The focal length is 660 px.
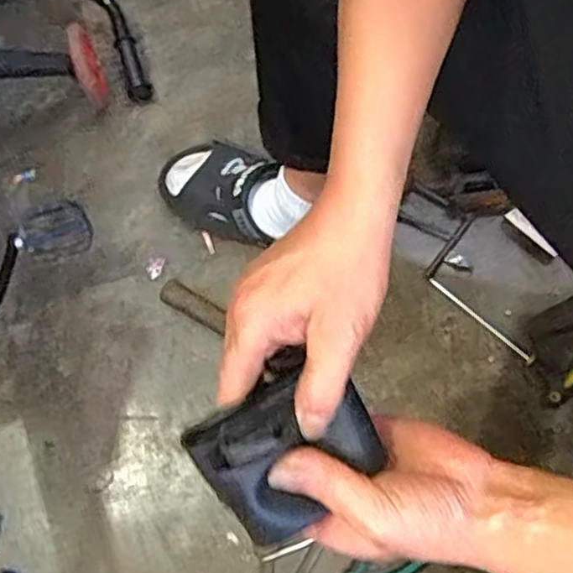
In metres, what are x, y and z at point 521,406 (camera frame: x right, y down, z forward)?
(0.274, 0.140, 0.758)

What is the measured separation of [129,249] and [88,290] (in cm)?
7.5

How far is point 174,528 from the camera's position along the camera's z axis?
74.5 cm

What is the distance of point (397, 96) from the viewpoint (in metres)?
0.338

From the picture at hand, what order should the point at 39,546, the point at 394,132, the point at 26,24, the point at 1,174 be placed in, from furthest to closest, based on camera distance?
the point at 26,24 > the point at 1,174 > the point at 39,546 > the point at 394,132

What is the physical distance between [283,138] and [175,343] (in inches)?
11.88

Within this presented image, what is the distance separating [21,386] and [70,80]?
0.426 meters

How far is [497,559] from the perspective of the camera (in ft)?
1.130

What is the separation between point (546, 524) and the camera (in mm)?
340

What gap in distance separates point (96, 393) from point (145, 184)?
284 mm

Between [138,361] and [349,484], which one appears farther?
[138,361]

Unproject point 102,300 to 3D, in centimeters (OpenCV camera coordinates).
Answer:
(-23.1, 1.8, 83.6)

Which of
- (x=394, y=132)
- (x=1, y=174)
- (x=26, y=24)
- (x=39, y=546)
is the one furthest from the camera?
(x=26, y=24)

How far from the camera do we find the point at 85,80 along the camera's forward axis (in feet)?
2.955

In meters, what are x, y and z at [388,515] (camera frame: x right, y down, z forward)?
(0.053, 0.119, 0.338)

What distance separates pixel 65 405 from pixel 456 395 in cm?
47.1

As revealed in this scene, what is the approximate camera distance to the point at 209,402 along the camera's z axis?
791 mm

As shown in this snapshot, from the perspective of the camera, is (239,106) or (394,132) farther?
(239,106)

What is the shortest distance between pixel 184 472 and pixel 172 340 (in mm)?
160

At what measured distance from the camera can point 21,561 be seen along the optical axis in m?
0.736

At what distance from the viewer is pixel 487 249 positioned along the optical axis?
0.821 m

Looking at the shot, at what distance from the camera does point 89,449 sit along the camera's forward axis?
789mm
